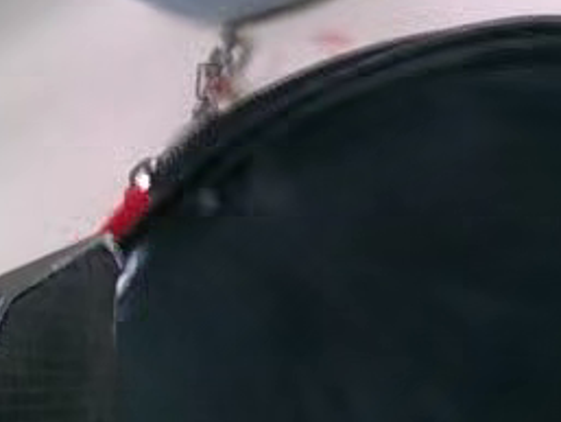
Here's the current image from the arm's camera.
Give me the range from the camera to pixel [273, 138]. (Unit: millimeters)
194 mm

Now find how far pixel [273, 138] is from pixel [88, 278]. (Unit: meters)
0.104 m

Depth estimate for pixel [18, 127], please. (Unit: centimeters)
22.6 cm

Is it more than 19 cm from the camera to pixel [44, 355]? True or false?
False

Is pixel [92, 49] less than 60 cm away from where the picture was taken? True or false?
True

